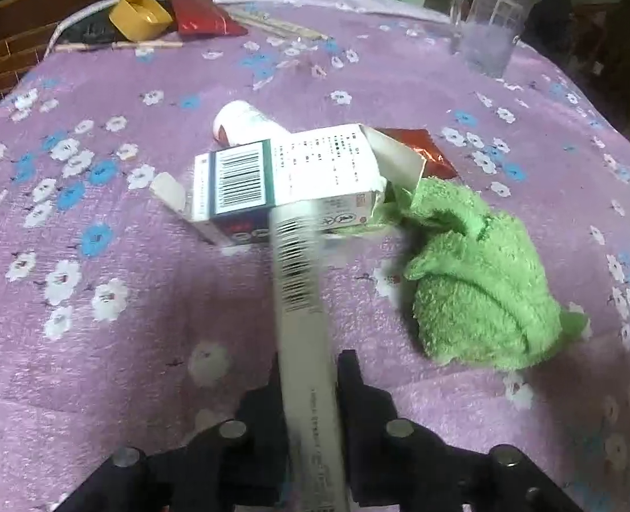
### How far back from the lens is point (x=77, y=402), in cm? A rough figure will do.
Roughly 11 centimeters from the viewpoint.

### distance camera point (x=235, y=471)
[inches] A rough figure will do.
Close to 3 inches.

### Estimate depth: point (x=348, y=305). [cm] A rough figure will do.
Looks like 16 centimeters.

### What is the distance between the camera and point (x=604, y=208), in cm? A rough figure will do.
26 centimeters or so.

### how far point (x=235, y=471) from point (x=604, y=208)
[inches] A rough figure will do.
About 15 inches, straight-line.

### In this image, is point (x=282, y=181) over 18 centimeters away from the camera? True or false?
false

